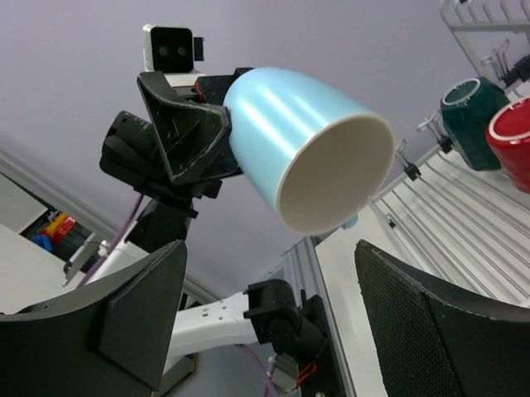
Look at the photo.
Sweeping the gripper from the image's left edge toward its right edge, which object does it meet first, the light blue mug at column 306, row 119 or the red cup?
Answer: the light blue mug
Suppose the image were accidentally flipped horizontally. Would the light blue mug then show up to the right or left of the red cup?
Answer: right
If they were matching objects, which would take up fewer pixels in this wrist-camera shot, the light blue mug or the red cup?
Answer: the red cup
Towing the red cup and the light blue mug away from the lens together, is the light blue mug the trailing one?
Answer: yes
